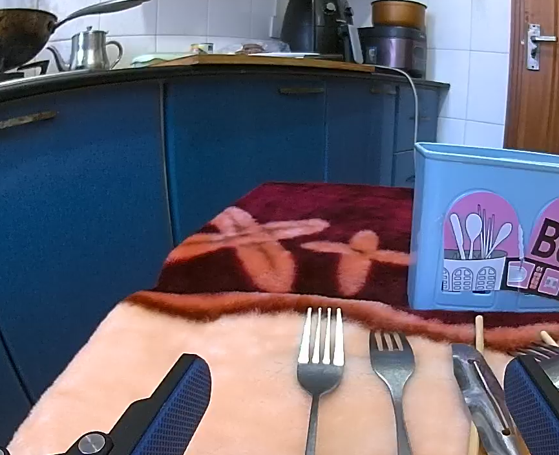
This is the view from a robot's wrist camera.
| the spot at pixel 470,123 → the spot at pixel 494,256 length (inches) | 56.6 |
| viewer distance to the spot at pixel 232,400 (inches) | 7.2 |
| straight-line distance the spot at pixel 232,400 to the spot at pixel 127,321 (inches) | 4.2 |
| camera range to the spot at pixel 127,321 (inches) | 9.9 |
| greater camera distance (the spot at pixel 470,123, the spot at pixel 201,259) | spot at pixel 470,123 |
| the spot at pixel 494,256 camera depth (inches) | 9.1 |
